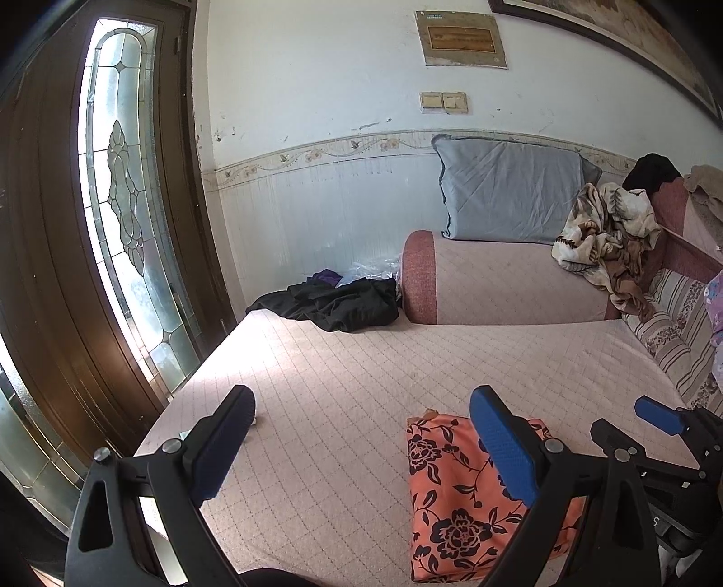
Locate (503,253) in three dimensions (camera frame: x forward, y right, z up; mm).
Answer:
(780, 449, 176)

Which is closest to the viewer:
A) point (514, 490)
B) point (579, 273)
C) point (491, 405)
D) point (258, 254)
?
point (514, 490)

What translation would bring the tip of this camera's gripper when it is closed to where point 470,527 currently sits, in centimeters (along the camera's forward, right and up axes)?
(11.3, 13.5, -23.3)

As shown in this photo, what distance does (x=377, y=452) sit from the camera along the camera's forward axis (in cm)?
43.0

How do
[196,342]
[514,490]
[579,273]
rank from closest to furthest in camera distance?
[514,490] < [579,273] < [196,342]

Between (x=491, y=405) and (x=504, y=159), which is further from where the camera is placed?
(x=504, y=159)

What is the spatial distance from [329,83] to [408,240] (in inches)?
28.15

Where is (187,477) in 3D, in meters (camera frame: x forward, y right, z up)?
(0.058, -0.049, -0.048)

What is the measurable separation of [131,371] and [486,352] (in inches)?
42.82

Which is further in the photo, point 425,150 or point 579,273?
point 425,150

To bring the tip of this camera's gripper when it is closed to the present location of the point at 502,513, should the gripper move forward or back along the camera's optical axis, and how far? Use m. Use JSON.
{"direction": "forward", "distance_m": 0.115}

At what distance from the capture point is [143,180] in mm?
699

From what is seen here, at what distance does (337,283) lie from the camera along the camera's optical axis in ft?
3.45

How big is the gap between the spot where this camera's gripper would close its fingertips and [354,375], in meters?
0.51

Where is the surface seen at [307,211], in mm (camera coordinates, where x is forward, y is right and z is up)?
(1072, -215, 401)

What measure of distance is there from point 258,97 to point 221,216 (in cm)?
57.8

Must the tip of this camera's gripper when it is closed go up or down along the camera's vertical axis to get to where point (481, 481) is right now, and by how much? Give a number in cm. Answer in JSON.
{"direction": "down", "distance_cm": 20.1}

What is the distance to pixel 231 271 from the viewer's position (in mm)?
1236

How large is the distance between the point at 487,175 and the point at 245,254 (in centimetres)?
108.1

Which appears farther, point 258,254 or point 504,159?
point 258,254

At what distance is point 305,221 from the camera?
1.09 metres

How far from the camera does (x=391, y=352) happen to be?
69.2 centimetres

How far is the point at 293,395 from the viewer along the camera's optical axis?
574 mm

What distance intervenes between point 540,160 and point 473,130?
0.880ft

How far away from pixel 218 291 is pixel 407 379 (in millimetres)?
978

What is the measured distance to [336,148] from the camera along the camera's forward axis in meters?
0.93

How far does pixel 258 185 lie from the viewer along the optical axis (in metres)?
1.05
